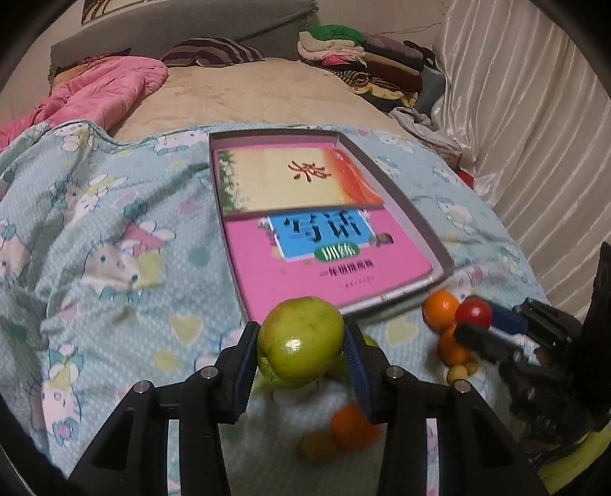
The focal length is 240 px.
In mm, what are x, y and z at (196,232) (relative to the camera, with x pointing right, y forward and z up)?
(-104, 210, 34)

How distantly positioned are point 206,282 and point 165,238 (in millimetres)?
66

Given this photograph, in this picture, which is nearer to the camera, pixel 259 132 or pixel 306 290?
pixel 306 290

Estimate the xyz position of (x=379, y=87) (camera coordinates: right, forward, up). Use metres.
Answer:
(0.515, 1.186, 1.223)

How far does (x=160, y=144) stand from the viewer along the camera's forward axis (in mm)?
295

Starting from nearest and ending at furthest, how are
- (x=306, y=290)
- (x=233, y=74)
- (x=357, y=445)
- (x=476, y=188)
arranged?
1. (x=357, y=445)
2. (x=306, y=290)
3. (x=233, y=74)
4. (x=476, y=188)

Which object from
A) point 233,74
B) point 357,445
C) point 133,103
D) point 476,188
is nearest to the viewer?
point 357,445

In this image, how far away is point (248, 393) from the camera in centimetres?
8.2

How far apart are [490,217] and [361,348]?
47.6 cm

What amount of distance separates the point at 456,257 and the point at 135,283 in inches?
14.69

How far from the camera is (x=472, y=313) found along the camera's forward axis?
12.2cm

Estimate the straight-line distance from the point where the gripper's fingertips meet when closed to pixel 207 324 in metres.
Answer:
0.082

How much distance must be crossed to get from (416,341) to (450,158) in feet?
4.698

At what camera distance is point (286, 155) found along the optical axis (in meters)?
0.309

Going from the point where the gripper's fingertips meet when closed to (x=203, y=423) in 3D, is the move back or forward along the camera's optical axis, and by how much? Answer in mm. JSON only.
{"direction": "back", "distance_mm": 79}

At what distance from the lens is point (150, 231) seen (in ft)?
0.640

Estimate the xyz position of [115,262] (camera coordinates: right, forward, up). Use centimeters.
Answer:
(-17.1, 16.4, 0.4)

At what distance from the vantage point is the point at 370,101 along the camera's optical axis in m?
1.231

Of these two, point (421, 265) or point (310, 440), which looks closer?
point (310, 440)

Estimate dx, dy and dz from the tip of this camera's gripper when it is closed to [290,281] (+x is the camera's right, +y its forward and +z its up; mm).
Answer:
(-11, 76, 22)

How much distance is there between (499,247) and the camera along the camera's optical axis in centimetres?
32.2

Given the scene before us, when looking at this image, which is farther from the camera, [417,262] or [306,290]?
[417,262]

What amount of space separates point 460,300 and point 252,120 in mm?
474

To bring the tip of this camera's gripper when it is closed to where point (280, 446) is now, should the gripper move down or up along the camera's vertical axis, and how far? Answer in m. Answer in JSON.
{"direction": "down", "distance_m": 0.089}

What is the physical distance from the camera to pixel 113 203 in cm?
20.7

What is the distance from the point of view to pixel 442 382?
18.0 centimetres

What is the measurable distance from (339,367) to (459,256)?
23.8 cm
